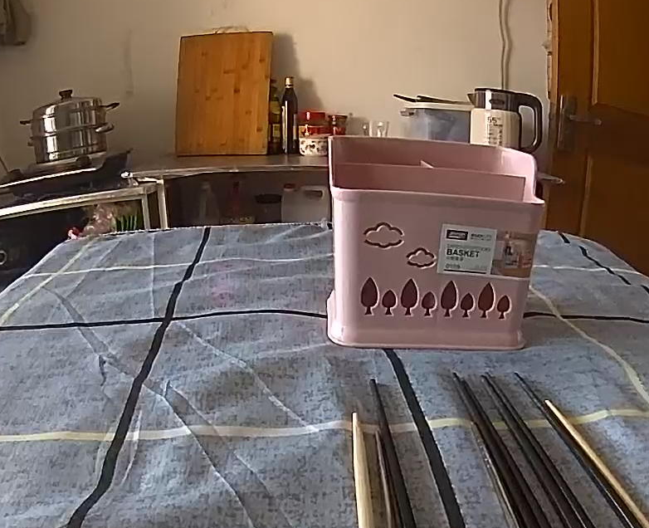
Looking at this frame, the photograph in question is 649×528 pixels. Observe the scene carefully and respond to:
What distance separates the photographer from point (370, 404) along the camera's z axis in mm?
282

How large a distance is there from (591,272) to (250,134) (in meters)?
1.307

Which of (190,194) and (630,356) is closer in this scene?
(630,356)

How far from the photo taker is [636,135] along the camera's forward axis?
57.15 inches

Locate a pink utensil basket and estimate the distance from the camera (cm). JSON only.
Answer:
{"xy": [431, 255], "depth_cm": 34.1}

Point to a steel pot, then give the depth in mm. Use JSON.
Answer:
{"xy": [69, 127], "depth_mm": 1349}

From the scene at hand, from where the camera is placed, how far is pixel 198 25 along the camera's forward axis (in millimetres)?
1615

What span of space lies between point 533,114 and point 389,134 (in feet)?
1.799

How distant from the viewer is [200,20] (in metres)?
1.612

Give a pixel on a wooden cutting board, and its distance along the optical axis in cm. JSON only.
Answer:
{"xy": [222, 93], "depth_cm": 163.5}

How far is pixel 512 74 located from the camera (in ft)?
5.687

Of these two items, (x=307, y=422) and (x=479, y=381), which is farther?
(x=479, y=381)

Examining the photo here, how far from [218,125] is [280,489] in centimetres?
158.6

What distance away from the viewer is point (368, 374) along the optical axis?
12.39 inches

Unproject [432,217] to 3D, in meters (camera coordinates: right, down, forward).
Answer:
(0.071, -0.032, 0.332)

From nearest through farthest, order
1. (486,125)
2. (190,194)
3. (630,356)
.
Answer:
(630,356) < (486,125) < (190,194)

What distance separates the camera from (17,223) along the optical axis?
1.385 meters

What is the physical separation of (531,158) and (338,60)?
147.6 cm

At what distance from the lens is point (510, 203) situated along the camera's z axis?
0.328 meters

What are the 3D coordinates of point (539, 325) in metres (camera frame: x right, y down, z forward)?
(0.179, 0.043, 0.398)
